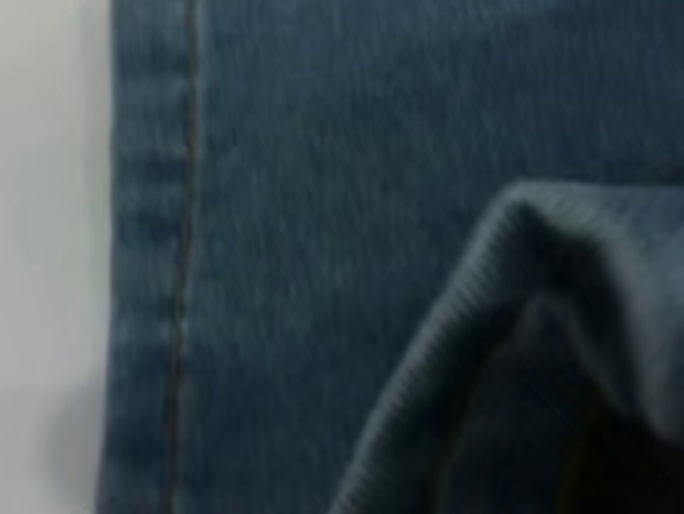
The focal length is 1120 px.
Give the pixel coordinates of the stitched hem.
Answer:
(163, 251)

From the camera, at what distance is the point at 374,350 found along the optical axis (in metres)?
0.20

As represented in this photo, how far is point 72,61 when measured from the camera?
22.0 centimetres

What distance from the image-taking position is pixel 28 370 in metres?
0.20

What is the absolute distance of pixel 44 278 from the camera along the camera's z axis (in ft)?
0.69

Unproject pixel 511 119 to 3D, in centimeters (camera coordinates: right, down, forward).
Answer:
(3.1, -2.6, 20.9)

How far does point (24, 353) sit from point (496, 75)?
10.2 cm

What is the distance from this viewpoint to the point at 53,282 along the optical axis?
0.21 meters

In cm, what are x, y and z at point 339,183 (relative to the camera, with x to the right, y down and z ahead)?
(0.0, -1.3, 20.2)

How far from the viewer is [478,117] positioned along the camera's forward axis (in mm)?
209

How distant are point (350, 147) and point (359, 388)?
4.4 centimetres

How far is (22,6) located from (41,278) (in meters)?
0.06

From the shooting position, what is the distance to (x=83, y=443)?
7.95 inches

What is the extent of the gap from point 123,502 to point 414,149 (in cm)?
8.2

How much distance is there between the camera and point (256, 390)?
0.649 feet
